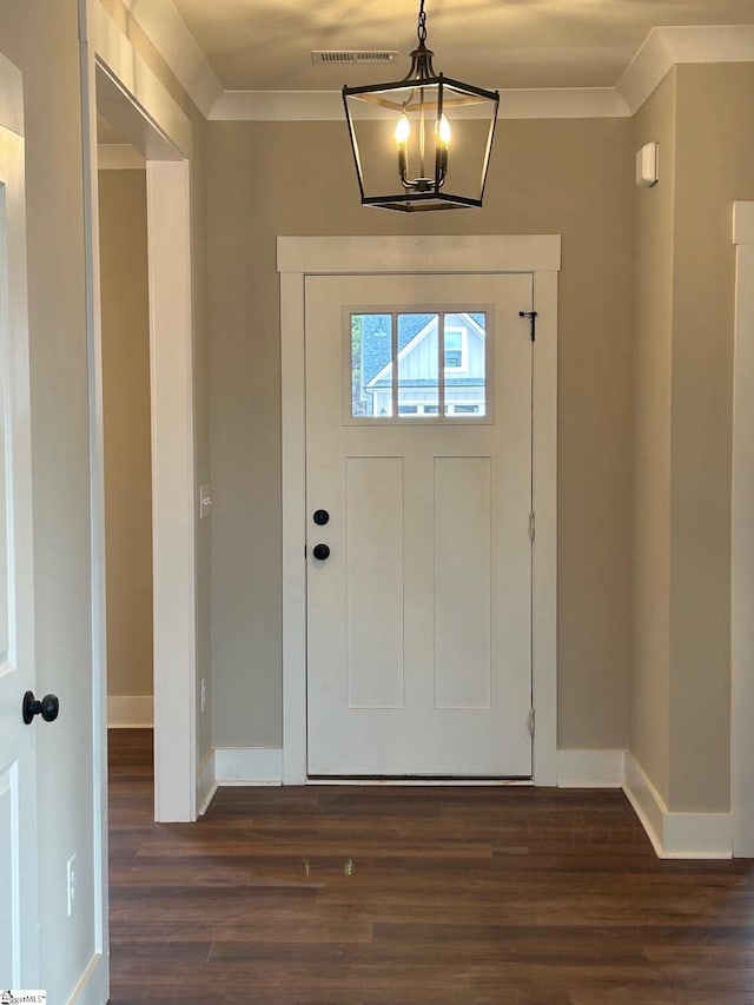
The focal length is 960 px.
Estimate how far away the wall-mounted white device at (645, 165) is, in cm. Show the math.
Endpoints: (648, 142), (648, 187)
Actual size ≈ 15.7 cm
Apparent size = 187 − 142 = 45 px
Depth = focal length × actual size / apparent size = 960 × 15.7 / 45 = 334.9 cm
